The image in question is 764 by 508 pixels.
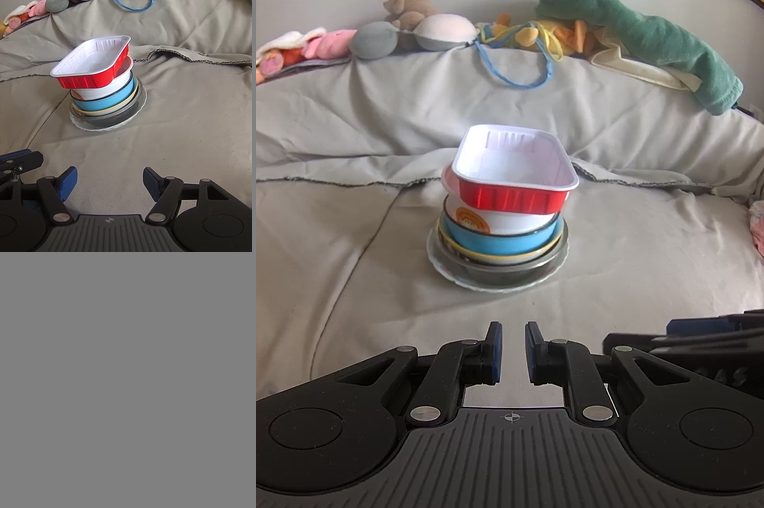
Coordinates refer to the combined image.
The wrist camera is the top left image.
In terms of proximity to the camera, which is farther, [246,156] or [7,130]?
[7,130]

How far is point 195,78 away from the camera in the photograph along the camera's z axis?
0.426m

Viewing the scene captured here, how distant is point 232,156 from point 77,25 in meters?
0.700

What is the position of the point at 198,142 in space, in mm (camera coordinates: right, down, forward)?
(141, 30, 293)

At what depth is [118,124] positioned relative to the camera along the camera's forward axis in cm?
31.3

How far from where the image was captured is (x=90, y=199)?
0.858 ft

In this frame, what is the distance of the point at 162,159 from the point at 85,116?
171 mm

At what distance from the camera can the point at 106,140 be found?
1.111ft

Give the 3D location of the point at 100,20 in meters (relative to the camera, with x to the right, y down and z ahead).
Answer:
(-0.091, -0.433, 0.554)

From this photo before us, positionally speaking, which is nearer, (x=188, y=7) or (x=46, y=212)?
(x=46, y=212)

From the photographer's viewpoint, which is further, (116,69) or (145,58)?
(145,58)

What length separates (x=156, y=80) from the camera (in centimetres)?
44.0

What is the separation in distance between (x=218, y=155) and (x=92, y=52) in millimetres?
346

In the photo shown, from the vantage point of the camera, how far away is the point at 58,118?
43.9 centimetres

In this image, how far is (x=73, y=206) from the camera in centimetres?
25.6

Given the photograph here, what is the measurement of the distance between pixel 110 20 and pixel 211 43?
40.4cm

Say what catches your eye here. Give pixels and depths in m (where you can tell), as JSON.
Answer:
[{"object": "white plate", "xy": [85, 125], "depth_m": 0.323}, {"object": "dark grey bowl", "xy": [114, 118], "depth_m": 0.307}, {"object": "red foil tray", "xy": [85, 80], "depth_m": 0.233}, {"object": "white bowl", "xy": [107, 89]}, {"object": "blue bowl", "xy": [105, 103], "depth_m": 0.292}]

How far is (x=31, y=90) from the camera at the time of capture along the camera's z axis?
58.9 centimetres
